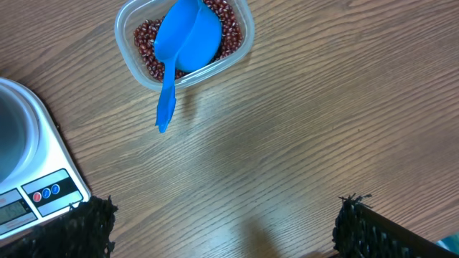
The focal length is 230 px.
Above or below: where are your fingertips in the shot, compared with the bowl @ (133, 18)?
below
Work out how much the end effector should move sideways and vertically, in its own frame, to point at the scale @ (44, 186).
left 0.266 meters; down 0.145 meters
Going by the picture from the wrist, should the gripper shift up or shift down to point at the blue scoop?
up
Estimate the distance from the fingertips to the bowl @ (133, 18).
0.279 meters
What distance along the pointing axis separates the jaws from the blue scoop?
0.199 meters
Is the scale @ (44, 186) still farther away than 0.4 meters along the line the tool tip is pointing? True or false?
false
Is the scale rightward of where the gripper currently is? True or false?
false
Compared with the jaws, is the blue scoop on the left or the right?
left
